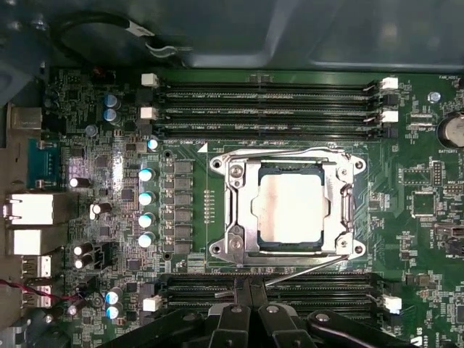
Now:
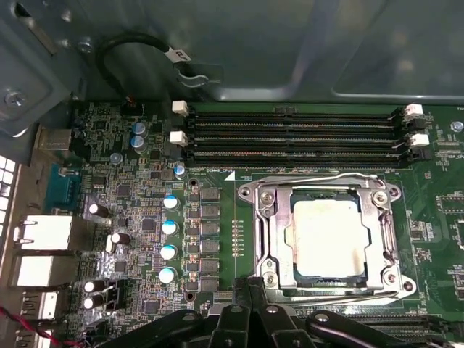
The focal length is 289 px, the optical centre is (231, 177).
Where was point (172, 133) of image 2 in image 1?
[142, 108]
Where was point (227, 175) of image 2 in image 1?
[200, 146]
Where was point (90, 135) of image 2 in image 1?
[64, 106]
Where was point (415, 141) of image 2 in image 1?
[385, 117]
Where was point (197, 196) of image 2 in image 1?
[171, 168]
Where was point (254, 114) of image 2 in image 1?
[227, 84]
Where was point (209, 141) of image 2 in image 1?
[182, 113]
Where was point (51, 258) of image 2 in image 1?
[39, 231]
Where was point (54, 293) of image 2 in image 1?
[48, 257]
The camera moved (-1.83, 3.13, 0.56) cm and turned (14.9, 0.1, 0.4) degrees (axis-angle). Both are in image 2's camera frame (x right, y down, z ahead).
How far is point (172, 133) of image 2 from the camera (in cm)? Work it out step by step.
Match in image 1: (142, 108)
Lens distortion: small
With the camera's turn undone = (142, 108) rotated by (-14.9, -0.1, -0.4) degrees = (144, 185)
Disparity in y = 185 - 133 = 52 px
Pixels from centre = 185 - 177 = 8 px
Depth = (focal length * move down - pixels from centre * move ahead) / disparity = (289 * 3.13 - 8 * 0.56) / 52 = (904.57 - 4.48) / 52 = 900.09 / 52 = 17.3 cm
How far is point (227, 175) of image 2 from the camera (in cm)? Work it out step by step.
Match in image 1: (200, 146)
Lens distortion: small
With the camera's turn undone = (200, 146) rotated by (-14.9, -0.1, -0.4) degrees = (199, 222)
Disparity in y = 222 - 175 = 47 px
Pixels from centre = 222 - 177 = 45 px
Depth = (focal length * move down - pixels from centre * move ahead) / disparity = (289 * 3.13 - 45 * 0.56) / 47 = (904.57 - 25.2) / 47 = 879.37 / 47 = 18.7 cm
